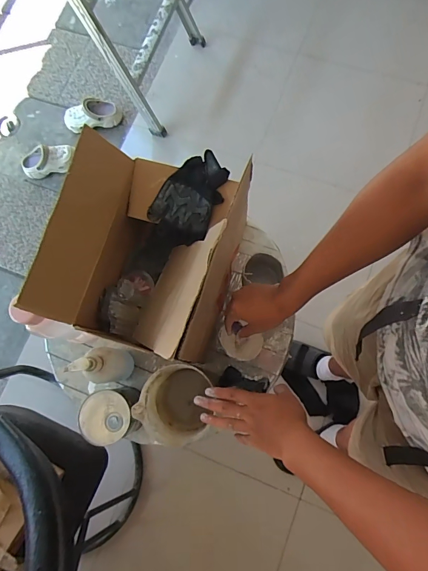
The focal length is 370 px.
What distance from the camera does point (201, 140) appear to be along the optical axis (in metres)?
1.809

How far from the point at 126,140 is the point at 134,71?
35.6 cm

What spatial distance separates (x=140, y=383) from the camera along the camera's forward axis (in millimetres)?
840

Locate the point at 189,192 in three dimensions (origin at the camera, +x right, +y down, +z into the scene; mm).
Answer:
(-49, -186, 733)

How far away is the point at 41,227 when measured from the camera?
1.677 metres

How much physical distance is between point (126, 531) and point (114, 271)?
110.6 centimetres

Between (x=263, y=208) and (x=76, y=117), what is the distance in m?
0.968

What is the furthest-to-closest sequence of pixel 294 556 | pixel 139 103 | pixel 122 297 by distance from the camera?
pixel 139 103
pixel 294 556
pixel 122 297

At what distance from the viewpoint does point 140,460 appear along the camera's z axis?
141.8 centimetres

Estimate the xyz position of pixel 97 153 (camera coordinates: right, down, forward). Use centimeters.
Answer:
(-21.4, -24.5, 67.8)

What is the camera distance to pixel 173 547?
1.374 m

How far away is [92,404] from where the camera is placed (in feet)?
2.281

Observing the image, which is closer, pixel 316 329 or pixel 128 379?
pixel 128 379

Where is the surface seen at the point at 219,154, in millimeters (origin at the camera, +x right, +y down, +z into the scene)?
(26, -662, 1858)

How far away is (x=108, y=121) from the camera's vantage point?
1744mm

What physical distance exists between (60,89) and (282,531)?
2.210 meters

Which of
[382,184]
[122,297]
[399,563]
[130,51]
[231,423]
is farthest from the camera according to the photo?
[130,51]

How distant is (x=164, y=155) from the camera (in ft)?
5.919

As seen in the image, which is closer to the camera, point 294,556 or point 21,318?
point 21,318

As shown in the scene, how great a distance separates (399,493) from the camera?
1.197 feet

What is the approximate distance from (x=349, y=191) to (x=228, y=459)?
46.45 inches

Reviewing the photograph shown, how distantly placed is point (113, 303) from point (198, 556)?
3.795ft

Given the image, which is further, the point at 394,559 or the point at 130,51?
the point at 130,51
